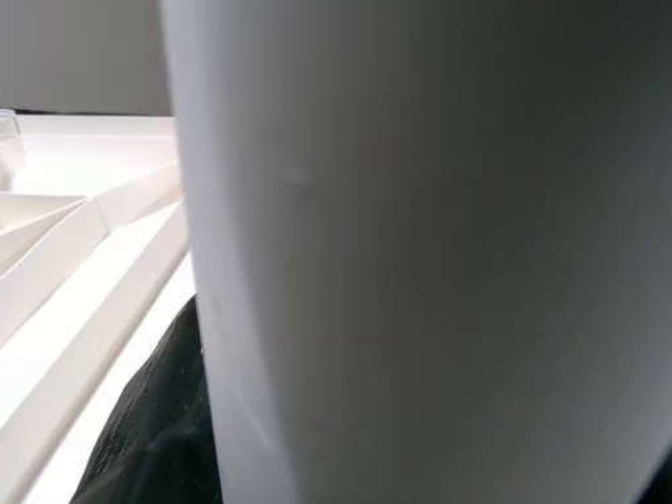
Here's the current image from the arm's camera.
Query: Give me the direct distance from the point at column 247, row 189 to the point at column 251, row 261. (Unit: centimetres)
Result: 0.9
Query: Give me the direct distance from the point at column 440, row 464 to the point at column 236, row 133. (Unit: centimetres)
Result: 4.6
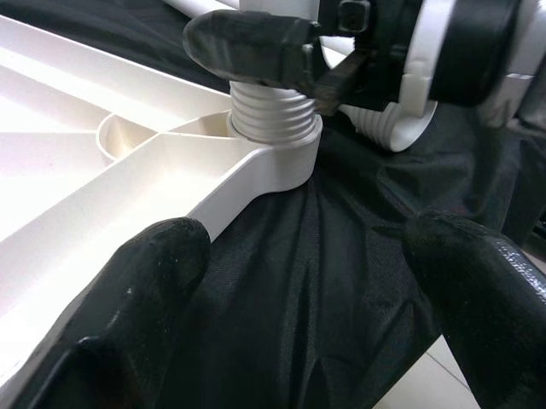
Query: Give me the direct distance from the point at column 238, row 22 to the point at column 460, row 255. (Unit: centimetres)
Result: 11.4
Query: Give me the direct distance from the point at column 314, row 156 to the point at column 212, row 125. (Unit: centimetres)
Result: 7.0
